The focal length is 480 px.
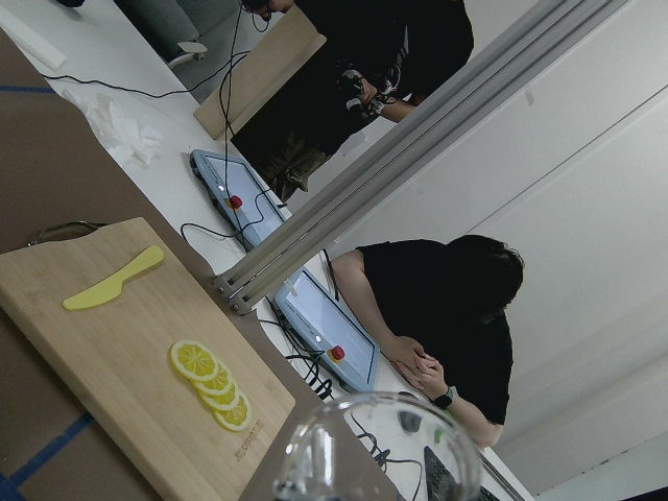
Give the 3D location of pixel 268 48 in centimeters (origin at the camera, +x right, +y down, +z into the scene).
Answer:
(-16.7, -50.5, 121.6)

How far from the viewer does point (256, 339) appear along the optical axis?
69.1 centimetres

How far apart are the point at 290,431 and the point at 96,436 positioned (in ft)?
0.878

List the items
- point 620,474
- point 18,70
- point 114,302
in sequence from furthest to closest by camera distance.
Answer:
point 620,474 → point 18,70 → point 114,302

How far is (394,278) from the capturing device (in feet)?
4.290

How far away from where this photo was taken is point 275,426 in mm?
591

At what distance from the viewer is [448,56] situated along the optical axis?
1.525 meters

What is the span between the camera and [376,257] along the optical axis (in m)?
1.338

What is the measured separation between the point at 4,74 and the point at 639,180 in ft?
8.196

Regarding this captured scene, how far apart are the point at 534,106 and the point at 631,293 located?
106.6 cm

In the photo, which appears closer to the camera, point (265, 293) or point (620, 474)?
point (265, 293)

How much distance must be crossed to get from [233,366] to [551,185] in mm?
2175

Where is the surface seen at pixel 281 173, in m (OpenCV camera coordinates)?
(-0.188, -0.262, 1.681)

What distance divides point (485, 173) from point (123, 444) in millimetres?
2267

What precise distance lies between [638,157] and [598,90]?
14.47 inches

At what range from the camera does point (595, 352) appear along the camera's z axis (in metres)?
2.530

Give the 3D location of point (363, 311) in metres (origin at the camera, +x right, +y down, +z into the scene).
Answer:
(0.075, 0.165, 1.271)

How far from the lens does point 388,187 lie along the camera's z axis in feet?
2.000

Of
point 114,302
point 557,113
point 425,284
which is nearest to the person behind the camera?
point 114,302

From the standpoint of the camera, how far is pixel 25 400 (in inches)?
15.86

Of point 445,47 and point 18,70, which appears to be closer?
point 18,70

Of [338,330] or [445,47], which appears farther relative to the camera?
[445,47]

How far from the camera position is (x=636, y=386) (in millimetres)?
2165
